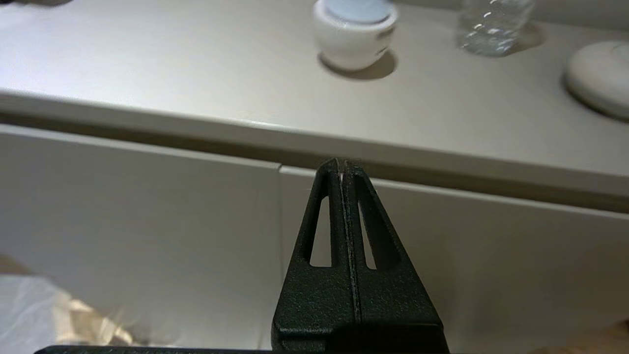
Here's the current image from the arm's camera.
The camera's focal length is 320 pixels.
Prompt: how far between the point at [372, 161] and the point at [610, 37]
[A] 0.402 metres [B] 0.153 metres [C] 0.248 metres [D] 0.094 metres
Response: A

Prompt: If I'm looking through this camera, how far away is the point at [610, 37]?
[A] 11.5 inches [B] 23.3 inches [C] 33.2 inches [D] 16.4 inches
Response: D

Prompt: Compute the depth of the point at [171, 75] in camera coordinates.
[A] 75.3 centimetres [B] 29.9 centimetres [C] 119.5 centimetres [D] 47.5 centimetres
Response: B

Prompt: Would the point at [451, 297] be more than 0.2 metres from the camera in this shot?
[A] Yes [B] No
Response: A

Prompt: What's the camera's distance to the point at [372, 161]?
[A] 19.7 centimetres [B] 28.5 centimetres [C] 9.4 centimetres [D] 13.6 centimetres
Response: B

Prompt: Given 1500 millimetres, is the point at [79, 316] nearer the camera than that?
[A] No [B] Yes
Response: B

